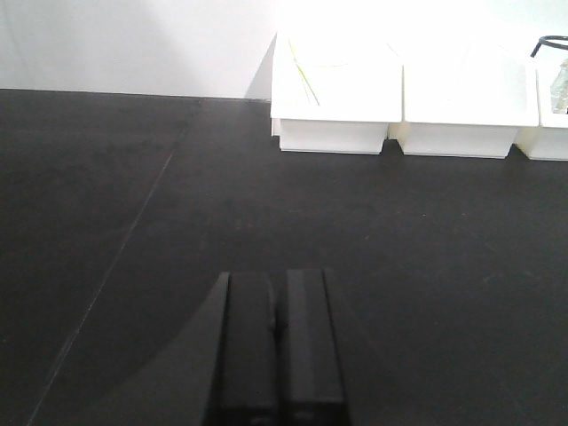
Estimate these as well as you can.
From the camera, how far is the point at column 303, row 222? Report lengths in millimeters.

419

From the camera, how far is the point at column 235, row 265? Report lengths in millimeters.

363

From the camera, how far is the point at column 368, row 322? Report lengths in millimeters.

315

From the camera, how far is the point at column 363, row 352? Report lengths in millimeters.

81

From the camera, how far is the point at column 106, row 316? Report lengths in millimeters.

313

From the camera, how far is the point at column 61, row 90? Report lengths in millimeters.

737

